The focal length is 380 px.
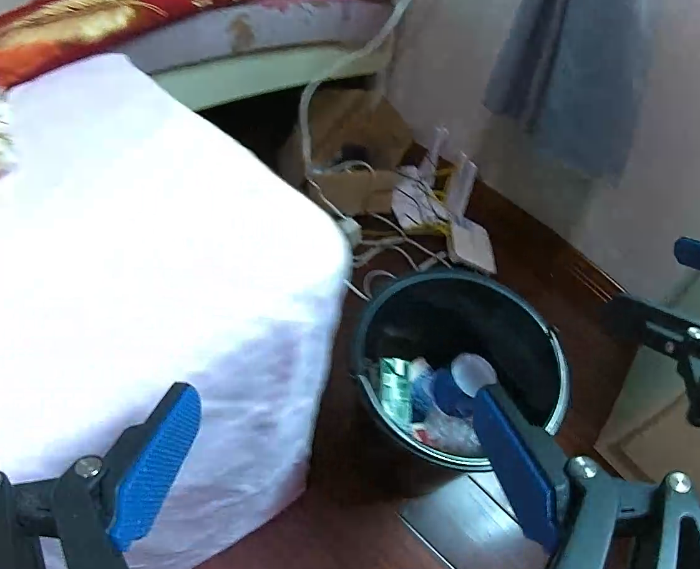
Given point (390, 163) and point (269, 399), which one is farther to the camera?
point (390, 163)

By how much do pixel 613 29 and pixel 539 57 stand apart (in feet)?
0.532

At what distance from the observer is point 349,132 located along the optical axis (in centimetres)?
97.4

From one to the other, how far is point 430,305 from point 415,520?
1.003ft

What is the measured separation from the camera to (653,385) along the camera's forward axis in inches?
19.28

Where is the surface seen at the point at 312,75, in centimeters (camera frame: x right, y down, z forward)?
(-8.2, -47.9, 78.4)

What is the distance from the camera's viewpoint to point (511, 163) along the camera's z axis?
2.744ft

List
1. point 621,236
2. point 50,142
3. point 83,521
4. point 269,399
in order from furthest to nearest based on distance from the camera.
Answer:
point 621,236 → point 50,142 → point 269,399 → point 83,521

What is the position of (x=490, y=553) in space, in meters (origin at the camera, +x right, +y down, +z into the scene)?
(0.210, 0.390, 0.431)

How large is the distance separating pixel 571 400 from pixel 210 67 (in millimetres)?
924

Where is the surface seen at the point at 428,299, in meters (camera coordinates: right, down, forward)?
(0.098, 0.019, 0.468)

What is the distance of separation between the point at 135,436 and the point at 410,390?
416 mm

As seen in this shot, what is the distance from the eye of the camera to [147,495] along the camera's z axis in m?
0.073

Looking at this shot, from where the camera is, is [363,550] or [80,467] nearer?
[80,467]

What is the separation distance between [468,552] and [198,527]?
397mm

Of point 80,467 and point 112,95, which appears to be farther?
point 112,95

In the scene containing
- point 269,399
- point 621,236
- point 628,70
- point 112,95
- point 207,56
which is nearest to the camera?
point 269,399

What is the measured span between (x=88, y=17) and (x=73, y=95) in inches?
9.87

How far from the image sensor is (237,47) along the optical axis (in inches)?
23.62

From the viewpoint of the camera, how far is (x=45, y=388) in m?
0.103

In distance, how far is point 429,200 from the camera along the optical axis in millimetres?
906

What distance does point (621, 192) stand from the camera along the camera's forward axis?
2.133 ft

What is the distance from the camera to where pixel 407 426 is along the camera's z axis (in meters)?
0.441
